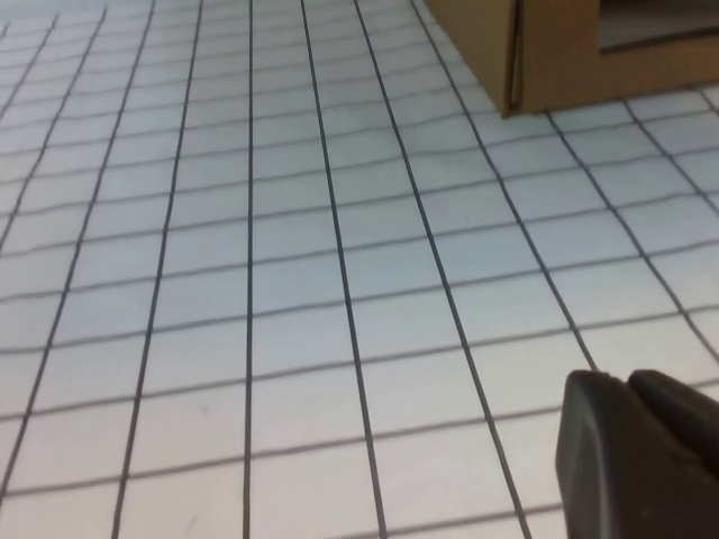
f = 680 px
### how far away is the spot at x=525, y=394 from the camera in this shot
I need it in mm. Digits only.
273

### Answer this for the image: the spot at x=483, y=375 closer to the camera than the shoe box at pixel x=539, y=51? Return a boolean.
true

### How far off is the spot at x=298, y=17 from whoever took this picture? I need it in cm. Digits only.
61.0

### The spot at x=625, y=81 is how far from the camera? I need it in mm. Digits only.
424

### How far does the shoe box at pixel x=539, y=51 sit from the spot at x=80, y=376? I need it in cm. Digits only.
30.3

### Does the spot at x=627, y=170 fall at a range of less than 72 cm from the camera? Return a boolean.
true

